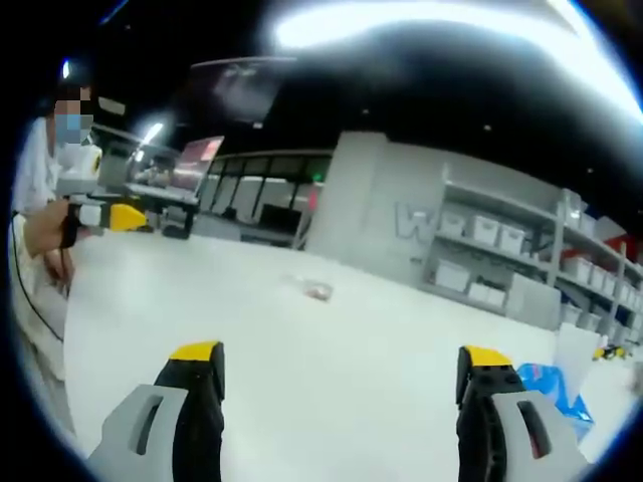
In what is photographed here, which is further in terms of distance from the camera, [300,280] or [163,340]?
[300,280]

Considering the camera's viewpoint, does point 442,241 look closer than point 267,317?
No

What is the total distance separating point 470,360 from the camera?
8.1 centimetres

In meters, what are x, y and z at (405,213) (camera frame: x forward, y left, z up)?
(2.855, -1.000, 0.510)

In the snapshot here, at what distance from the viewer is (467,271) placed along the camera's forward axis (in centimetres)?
209.8

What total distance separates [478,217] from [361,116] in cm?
229.0

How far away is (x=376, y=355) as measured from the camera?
10.15 inches

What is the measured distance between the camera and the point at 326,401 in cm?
14.8

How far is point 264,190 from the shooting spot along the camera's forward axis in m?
4.249

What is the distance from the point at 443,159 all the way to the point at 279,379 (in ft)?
11.122

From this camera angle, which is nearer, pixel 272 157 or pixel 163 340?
pixel 163 340

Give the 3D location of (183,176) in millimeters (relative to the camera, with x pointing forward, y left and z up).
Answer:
(669, 610, 298)

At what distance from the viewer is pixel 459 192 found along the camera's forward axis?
2102 mm

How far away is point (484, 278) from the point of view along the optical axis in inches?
91.54

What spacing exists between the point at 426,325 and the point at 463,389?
430 millimetres

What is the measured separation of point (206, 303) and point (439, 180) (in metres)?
3.168

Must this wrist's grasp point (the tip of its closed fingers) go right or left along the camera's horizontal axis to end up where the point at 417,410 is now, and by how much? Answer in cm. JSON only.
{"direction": "right", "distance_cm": 6.9}

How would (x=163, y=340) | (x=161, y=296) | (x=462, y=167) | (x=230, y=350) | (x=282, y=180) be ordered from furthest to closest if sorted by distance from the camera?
(x=282, y=180) → (x=462, y=167) → (x=161, y=296) → (x=230, y=350) → (x=163, y=340)

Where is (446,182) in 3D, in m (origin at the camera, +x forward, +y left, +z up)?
(2.025, -1.230, 0.739)

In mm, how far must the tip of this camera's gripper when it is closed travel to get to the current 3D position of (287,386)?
87

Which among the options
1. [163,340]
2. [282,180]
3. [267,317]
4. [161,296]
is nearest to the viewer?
[163,340]

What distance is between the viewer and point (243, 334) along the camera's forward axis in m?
0.215

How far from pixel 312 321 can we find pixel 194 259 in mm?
321

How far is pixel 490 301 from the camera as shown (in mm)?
1949

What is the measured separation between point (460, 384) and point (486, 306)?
2.581 meters

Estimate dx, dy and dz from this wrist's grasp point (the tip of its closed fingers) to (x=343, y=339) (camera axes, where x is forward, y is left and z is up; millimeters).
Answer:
(160, -2, -74)

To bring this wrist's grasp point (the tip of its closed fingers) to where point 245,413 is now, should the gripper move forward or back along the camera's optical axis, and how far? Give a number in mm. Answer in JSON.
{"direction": "back", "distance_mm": 21}
